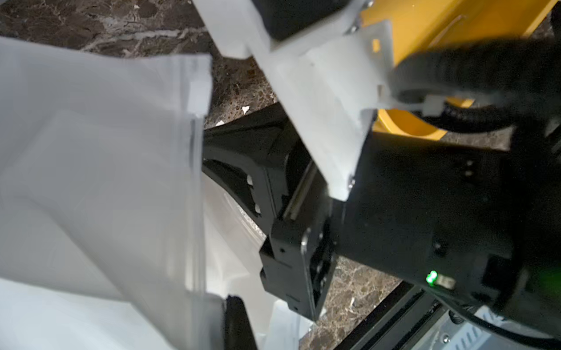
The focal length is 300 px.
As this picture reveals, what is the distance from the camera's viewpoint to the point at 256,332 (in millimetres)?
220

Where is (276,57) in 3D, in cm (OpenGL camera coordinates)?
(-0.2, 3.5, -9.4)

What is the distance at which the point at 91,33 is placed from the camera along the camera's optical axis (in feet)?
0.674

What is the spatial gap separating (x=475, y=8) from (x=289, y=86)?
16.20 inches

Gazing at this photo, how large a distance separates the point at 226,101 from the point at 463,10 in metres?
0.321

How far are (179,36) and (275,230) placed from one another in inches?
7.79

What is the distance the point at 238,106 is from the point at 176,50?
7.3cm

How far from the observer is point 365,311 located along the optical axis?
1.232 feet

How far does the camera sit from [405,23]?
36.1cm

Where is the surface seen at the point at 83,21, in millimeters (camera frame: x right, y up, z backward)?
(-156, 114, -202)

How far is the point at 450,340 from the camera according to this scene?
1.451ft

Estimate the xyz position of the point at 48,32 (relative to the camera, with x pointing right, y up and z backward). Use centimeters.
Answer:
(-17.8, 10.2, -19.0)

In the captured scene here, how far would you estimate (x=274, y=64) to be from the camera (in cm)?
9.5

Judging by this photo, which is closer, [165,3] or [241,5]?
[241,5]

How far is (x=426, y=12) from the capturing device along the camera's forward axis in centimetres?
37.5

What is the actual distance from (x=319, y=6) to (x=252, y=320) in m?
0.195

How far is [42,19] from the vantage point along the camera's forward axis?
0.615ft

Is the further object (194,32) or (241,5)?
(194,32)

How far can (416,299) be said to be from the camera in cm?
41.2

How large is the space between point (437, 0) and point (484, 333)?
0.401 meters
